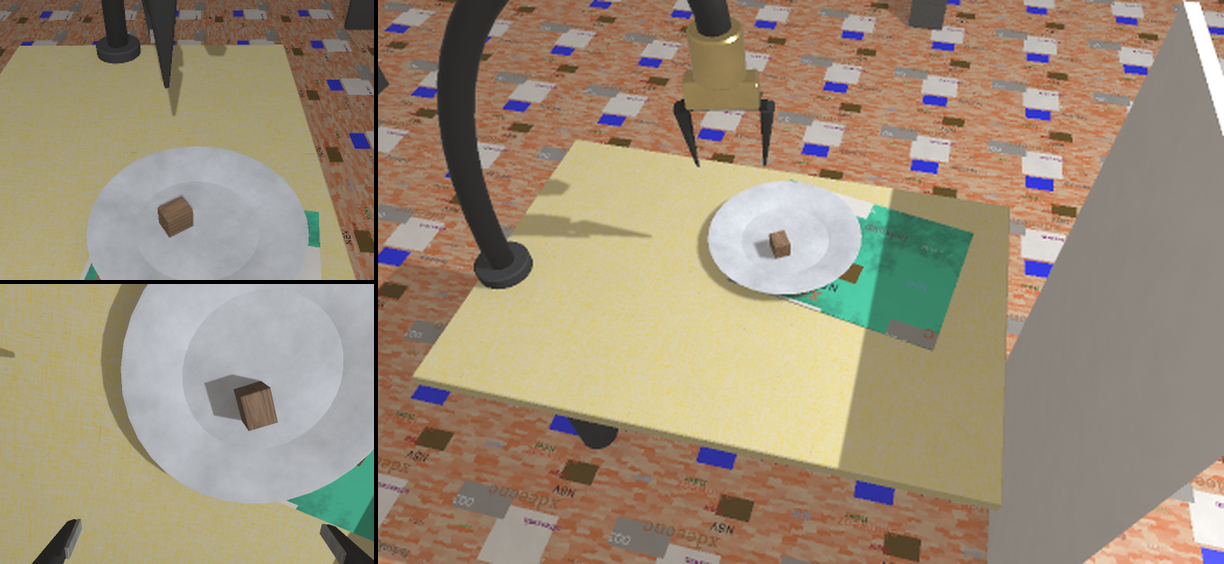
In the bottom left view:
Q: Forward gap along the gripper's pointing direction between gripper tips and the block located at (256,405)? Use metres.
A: 0.161 metres.
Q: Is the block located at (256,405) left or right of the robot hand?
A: Right.
